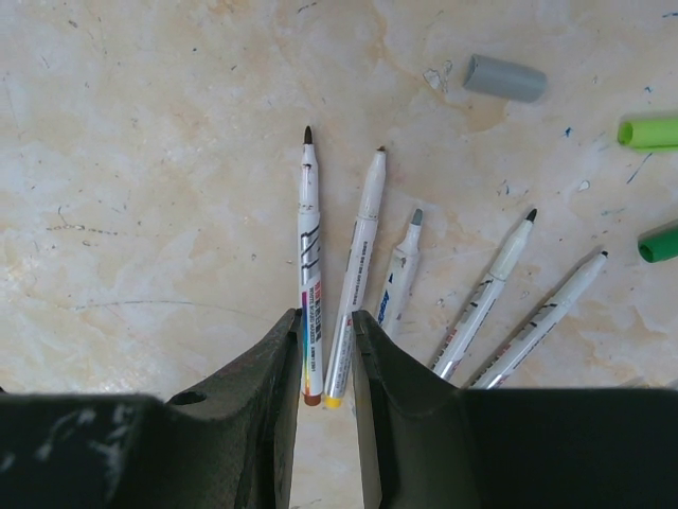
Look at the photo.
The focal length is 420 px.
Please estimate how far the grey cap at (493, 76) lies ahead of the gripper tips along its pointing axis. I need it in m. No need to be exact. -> about 0.08 m
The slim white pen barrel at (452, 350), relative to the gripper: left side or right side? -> right
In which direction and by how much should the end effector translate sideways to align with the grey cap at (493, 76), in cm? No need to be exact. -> right by 6 cm
